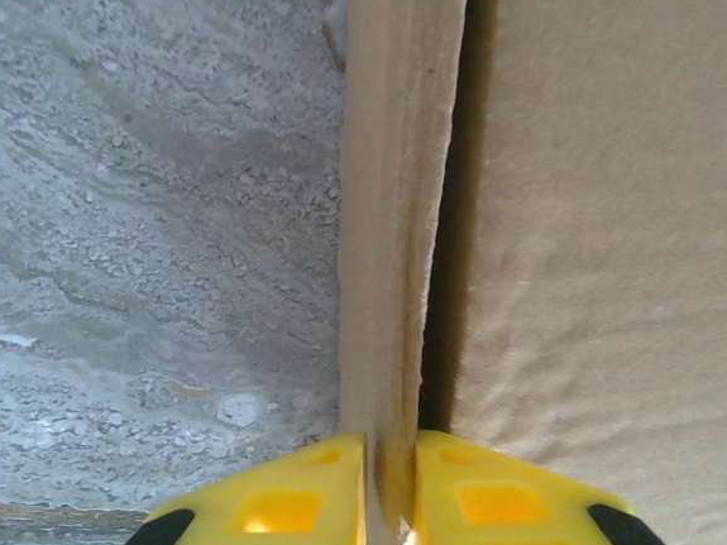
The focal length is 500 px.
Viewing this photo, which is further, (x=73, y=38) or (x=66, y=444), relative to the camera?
(x=66, y=444)

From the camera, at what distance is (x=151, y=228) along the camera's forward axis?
110 mm

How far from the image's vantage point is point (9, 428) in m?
0.117

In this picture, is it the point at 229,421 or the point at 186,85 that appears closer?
the point at 186,85

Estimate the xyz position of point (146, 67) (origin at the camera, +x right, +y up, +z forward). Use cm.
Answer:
(-4.3, 4.1, 9.9)

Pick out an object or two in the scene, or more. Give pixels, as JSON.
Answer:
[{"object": "paper box", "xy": [601, 220]}]

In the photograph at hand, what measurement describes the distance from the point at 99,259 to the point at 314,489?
7.2cm

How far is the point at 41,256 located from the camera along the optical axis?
10.6 centimetres

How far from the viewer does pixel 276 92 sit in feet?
0.351

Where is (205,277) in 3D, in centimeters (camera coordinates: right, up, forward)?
(-3.7, -0.1, 11.7)

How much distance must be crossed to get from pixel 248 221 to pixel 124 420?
0.193 feet

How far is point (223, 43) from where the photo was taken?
0.332 feet

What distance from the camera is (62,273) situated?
108mm

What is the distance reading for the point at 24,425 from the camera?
11.8cm

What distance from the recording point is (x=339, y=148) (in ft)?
0.376
